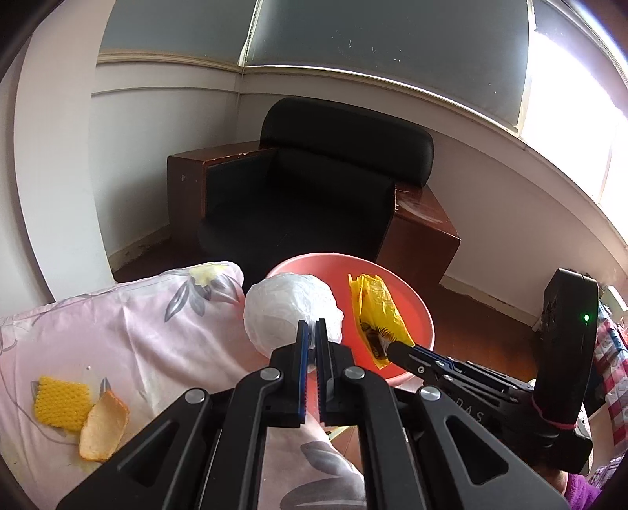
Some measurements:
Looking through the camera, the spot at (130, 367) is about 0.185 metres away.
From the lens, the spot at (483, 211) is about 1.016 metres away.
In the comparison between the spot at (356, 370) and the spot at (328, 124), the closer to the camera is the spot at (356, 370).
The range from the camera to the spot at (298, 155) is 0.994 metres.
